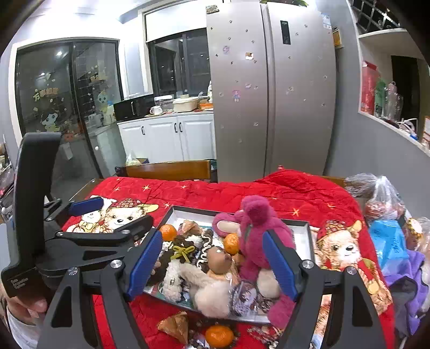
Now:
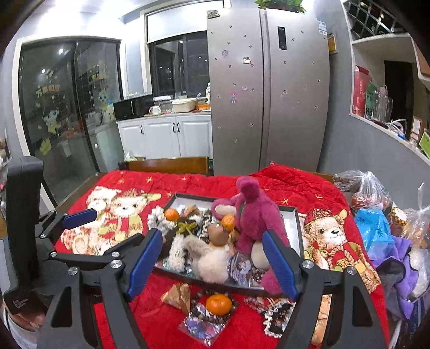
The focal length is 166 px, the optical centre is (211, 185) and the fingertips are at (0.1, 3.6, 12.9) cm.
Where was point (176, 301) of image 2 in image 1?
[172, 332]
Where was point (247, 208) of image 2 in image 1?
[253, 233]
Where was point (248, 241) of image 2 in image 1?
[254, 267]
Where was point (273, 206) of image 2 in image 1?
[284, 229]
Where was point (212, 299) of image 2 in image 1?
[212, 331]
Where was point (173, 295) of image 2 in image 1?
[169, 327]
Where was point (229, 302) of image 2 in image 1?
[231, 334]
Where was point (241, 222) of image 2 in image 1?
[247, 248]
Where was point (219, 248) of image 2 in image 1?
[220, 278]
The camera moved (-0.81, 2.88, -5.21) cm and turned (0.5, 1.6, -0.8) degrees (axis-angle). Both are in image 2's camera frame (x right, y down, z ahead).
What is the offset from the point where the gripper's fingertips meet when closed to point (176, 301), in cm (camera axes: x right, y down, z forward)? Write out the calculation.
In image 1: (172, 332)
Lens distortion: too large to triangulate
Estimated depth ≈ 21.1 cm
Right of the camera ≈ -5.6 cm
Down from the camera ≈ 18.4 cm
Offset = (right, down, depth) − fingertips = (-5.6, 18.4, 21.1) − (0.1, 3.6, 12.9) = (-5.7, 14.8, 8.2) cm
Would closing now pinch that exact spot? no
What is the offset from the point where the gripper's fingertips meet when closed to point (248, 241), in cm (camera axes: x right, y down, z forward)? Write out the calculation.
In image 1: (254, 267)
Lens distortion: too large to triangulate
Estimated depth ≈ 27.6 cm
Right of the camera ≈ 6.5 cm
Down from the camera ≈ 9.9 cm
Offset = (right, down, depth) − fingertips = (6.5, 9.9, 27.6) − (0.1, 3.6, 12.9) = (6.4, 6.3, 14.7) cm
Would closing now pinch that exact spot? no
